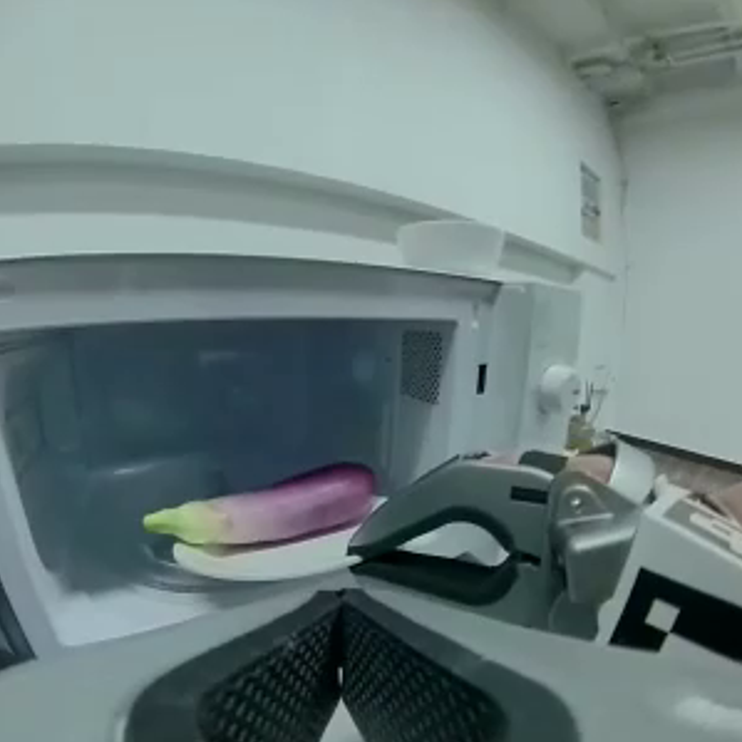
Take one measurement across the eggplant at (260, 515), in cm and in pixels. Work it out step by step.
True span ≈ 13.4 cm
Endpoints: (174, 537), (374, 487)
Span in pixels = √((374 - 174)² + (537 - 487)²) = 206 px
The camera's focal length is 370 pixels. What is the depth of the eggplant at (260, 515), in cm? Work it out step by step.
Depth = focal length × true span / span in pixels = 370 × 13.4 / 206 = 24.1 cm
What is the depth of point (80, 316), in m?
0.15
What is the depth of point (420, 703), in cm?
6.8
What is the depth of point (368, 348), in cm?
35.1
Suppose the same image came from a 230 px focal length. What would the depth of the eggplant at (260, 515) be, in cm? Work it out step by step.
Depth = focal length × true span / span in pixels = 230 × 13.4 / 206 = 15.0 cm
